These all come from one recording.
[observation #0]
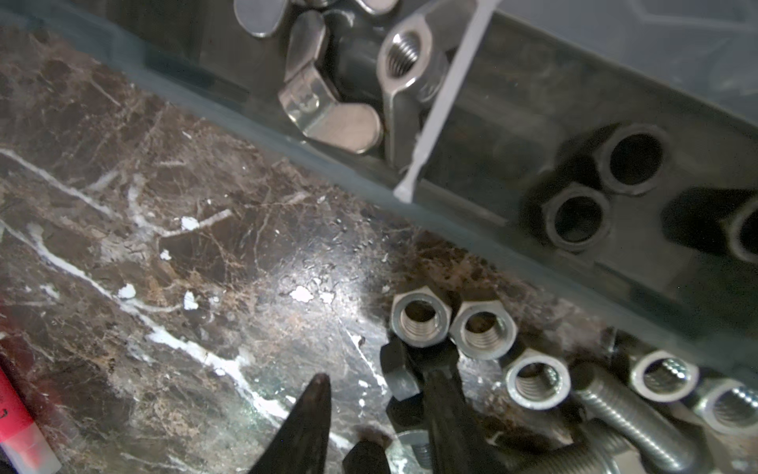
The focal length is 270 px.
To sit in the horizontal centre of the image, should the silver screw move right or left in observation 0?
left
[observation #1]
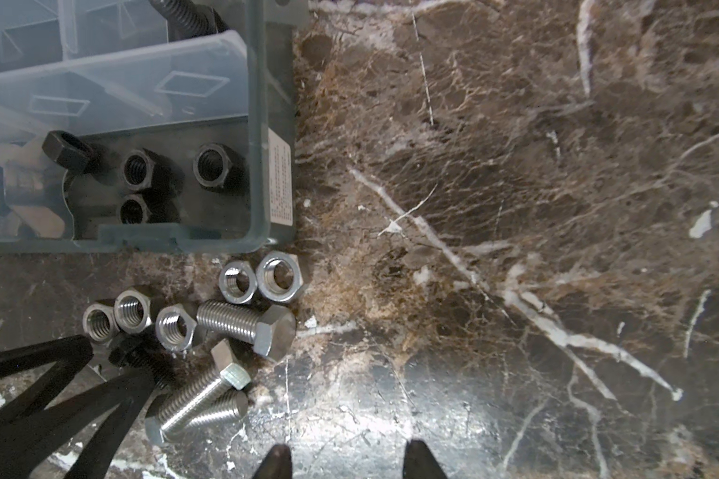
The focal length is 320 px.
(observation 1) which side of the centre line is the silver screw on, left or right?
left
